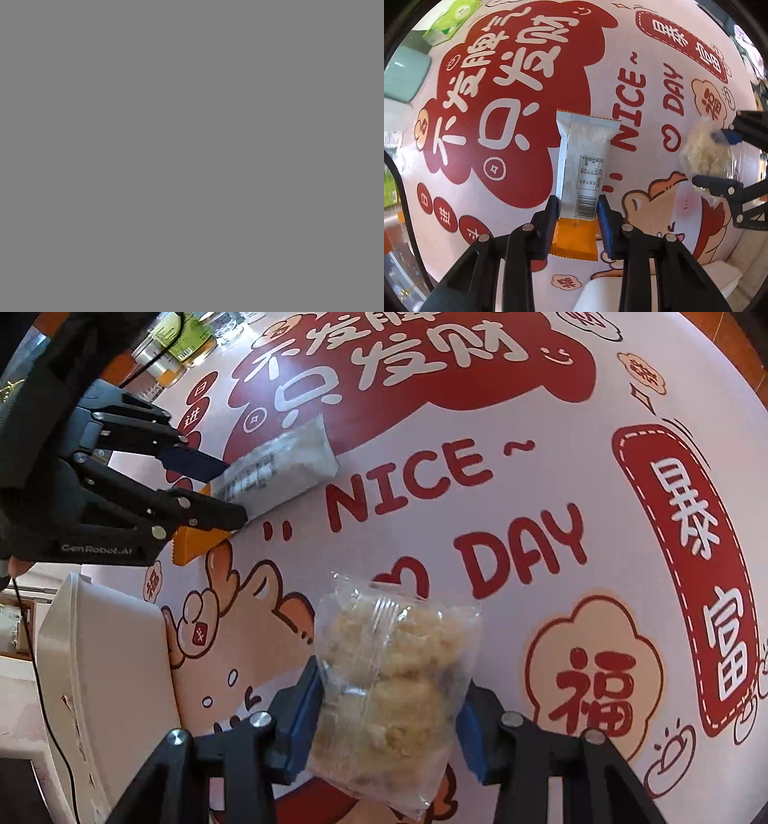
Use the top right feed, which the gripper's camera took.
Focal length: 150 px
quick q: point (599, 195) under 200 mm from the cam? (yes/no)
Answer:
yes
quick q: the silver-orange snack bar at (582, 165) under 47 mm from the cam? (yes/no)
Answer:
no
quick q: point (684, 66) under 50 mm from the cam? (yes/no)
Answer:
no
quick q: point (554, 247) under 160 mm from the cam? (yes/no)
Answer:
yes
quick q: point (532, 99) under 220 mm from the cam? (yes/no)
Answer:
yes
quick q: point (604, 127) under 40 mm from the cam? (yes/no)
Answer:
no
